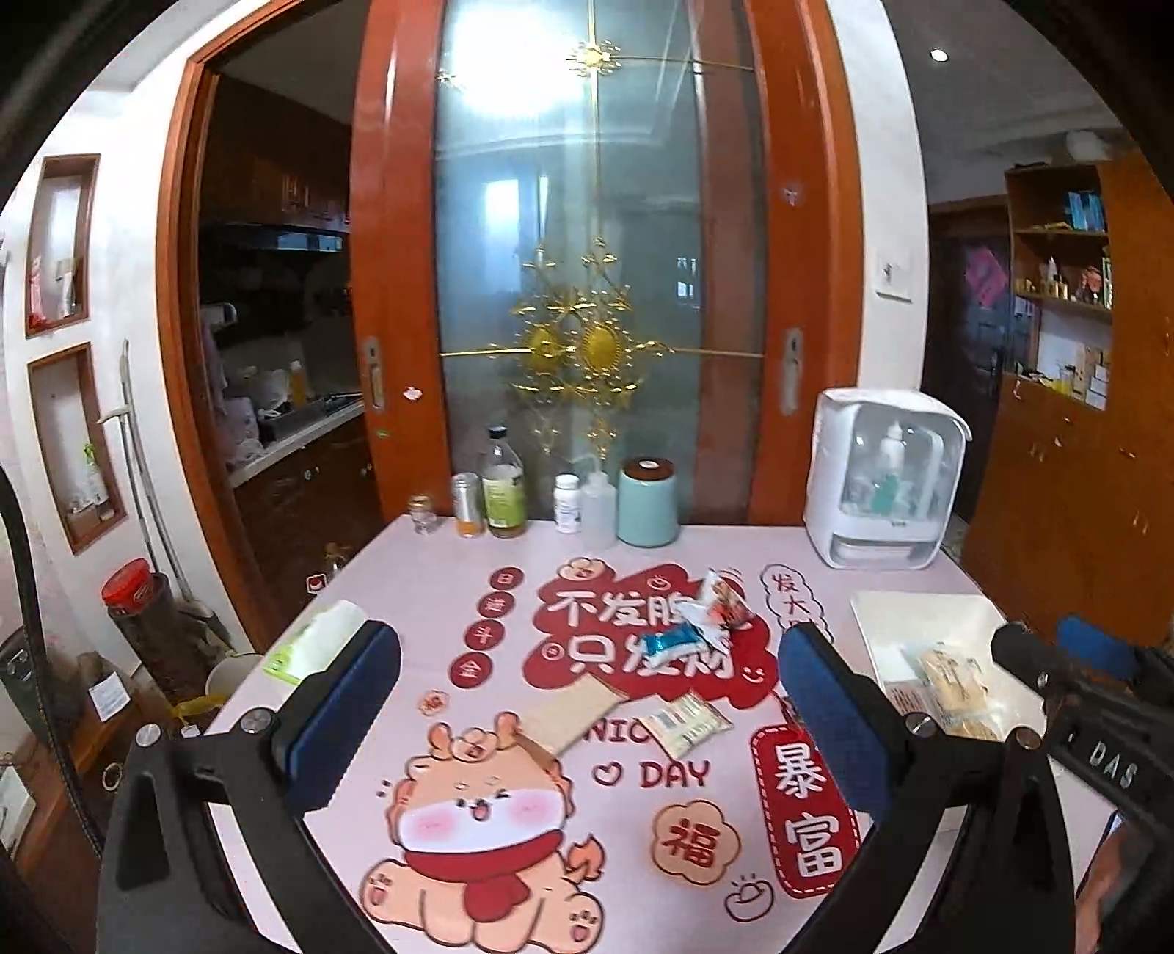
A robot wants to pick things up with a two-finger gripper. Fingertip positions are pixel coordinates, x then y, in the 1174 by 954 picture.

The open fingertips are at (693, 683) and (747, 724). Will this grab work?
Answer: No

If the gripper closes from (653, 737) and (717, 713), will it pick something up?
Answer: No

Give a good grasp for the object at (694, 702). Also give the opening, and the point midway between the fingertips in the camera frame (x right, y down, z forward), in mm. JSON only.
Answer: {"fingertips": [[664, 703], [710, 749]], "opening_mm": 79, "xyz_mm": [110, 243, 430]}

